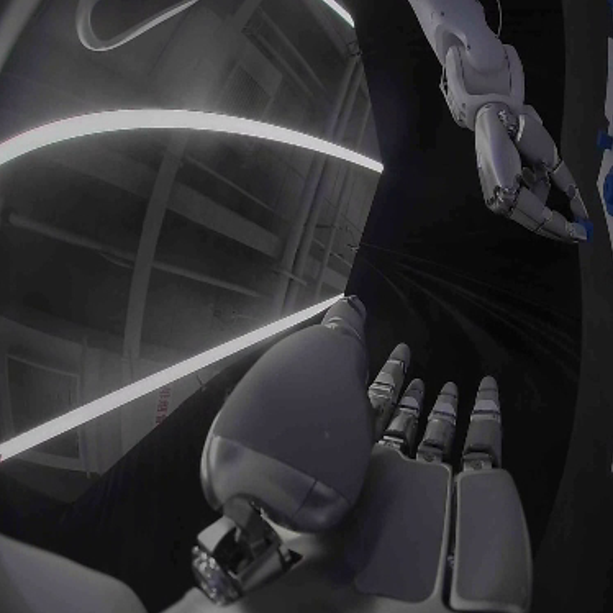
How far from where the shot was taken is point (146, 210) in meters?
1.391

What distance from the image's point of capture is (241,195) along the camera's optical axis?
2318 mm

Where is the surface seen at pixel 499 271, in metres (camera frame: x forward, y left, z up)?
(0.798, -0.889, 0.137)

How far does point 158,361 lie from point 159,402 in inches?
12.77

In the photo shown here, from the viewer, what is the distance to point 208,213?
6.196 feet

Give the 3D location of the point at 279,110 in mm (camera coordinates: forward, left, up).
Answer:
(2206, 353, 1774)

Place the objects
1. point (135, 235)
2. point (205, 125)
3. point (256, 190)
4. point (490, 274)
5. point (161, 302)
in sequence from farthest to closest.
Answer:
point (256, 190)
point (161, 302)
point (135, 235)
point (205, 125)
point (490, 274)

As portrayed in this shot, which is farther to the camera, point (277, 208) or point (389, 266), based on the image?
point (277, 208)

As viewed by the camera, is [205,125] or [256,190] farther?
[256,190]

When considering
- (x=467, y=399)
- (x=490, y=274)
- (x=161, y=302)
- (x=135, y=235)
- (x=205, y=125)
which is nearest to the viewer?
(x=467, y=399)

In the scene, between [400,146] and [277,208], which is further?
[277,208]

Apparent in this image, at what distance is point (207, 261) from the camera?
2195 mm

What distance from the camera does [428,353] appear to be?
0.827 m

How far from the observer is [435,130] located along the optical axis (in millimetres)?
1022

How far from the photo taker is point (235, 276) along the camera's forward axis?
8.120 ft

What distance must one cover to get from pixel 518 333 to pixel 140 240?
2232 millimetres

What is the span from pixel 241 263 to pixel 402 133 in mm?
1915

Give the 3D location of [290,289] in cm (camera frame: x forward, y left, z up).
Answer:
(263.9, 18.3, 16.1)

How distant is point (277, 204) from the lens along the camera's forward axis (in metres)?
2.583

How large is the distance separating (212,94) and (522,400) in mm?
2643

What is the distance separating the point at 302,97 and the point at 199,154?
4.662 ft

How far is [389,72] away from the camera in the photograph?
1.009 metres

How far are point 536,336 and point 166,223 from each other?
2.581 metres
